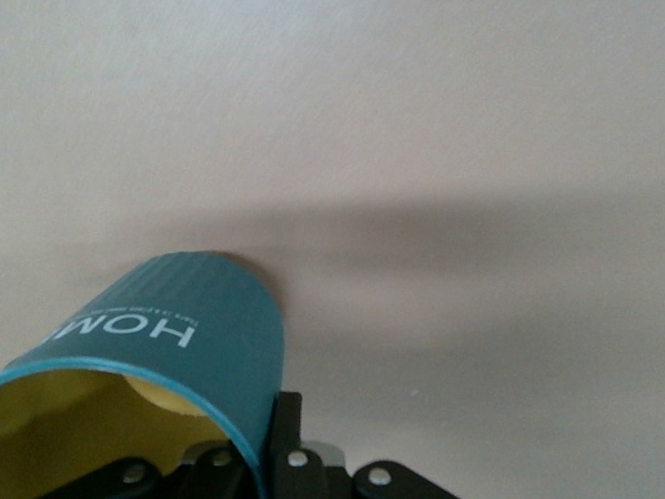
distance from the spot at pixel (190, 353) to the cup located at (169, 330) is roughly 9 mm
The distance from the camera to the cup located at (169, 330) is 119 mm.
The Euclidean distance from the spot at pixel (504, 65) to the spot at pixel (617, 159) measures 59 mm.
